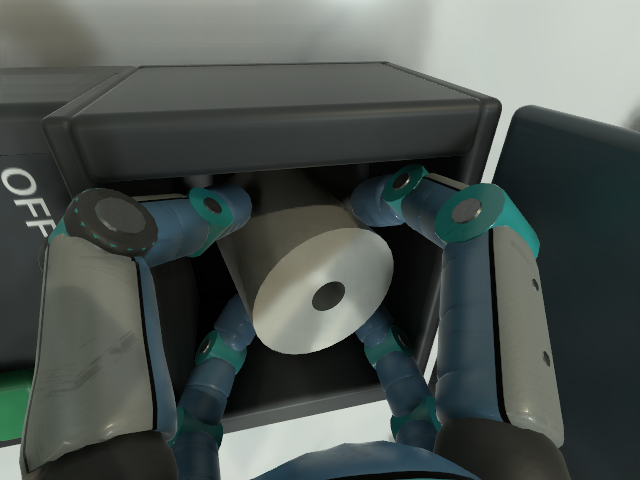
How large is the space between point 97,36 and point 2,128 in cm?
6.4

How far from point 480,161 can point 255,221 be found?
0.066 meters

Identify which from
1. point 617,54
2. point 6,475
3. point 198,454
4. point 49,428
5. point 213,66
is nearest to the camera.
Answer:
point 49,428

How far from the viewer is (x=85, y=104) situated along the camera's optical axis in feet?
0.238

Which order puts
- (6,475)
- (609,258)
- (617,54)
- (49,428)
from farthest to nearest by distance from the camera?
(6,475), (617,54), (609,258), (49,428)

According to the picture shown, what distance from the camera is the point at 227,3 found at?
11.8 cm

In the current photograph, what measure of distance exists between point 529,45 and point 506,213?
0.132 metres

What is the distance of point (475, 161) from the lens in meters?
0.088

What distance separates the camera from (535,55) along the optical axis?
152 millimetres

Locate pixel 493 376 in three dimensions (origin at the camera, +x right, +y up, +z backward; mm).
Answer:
(23, -18, -45)

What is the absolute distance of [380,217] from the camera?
0.102m

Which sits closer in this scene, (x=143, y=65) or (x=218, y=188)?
(x=218, y=188)

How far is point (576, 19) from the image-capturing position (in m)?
0.148

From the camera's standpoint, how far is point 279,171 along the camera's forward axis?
0.129m

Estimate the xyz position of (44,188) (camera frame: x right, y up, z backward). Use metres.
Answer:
(-0.064, 0.012, -0.080)

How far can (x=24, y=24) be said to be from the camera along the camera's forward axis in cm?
11.0

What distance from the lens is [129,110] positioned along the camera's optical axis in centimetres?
6.8

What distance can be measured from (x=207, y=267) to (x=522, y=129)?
0.459 ft

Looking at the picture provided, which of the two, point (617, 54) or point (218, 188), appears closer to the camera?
point (218, 188)

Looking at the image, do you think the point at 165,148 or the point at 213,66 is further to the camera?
the point at 213,66

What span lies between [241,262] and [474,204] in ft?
0.226

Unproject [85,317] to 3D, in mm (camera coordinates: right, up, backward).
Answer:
(-33, -11, -48)

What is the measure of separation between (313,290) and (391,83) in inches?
2.50
